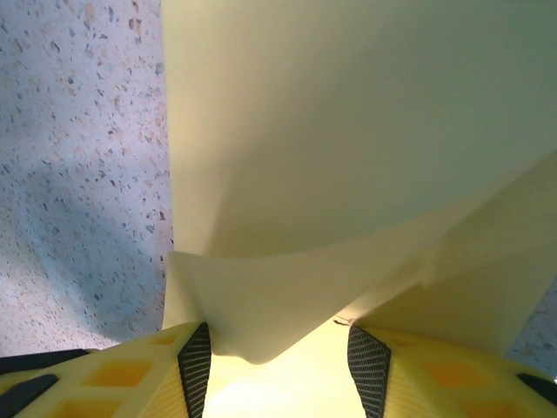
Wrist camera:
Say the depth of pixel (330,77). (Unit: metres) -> Maybe 0.068 m.
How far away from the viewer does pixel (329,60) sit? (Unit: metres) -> 0.067 m or so.
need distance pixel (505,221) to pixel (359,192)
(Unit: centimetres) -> They're about 2.7 cm apart.
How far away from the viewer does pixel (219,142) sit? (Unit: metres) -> I'd estimate 0.088 m.
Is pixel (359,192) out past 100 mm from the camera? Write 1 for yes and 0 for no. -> 0
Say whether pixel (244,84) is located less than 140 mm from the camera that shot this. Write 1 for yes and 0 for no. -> 1
